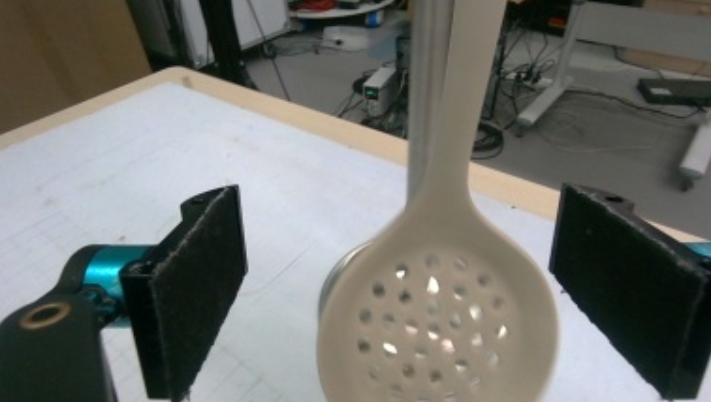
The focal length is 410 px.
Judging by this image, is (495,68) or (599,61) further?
(599,61)

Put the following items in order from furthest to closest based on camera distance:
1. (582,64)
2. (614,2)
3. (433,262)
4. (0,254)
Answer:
1. (582,64)
2. (614,2)
3. (0,254)
4. (433,262)

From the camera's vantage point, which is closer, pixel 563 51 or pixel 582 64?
pixel 563 51

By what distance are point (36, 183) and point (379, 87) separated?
4.760ft

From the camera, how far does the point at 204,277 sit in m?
0.079

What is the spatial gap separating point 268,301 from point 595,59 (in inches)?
95.07

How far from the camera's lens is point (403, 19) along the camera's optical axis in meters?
2.826

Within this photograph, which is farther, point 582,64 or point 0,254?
point 582,64

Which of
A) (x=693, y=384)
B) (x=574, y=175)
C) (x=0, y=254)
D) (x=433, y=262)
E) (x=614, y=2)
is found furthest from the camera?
(x=614, y=2)

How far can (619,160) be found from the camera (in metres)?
1.479

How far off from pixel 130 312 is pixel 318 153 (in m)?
0.426

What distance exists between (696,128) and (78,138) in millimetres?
2047

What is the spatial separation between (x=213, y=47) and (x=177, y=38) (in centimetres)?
12.6

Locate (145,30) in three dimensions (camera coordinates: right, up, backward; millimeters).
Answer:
(-1107, 898, -2120)

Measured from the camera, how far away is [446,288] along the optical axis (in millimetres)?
151

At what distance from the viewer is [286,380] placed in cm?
27.6

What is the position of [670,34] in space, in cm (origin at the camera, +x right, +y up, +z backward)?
(111.6, 59.0, -142.9)

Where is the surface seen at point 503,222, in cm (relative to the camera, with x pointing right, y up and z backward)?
(13.6, -2.0, -37.6)

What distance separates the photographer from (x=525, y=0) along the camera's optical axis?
221.6 cm

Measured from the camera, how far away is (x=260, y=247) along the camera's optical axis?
37.2cm

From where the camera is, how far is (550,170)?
145.7 cm

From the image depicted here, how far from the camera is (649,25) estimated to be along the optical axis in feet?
4.768

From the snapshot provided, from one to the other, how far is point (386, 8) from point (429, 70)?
2996 mm
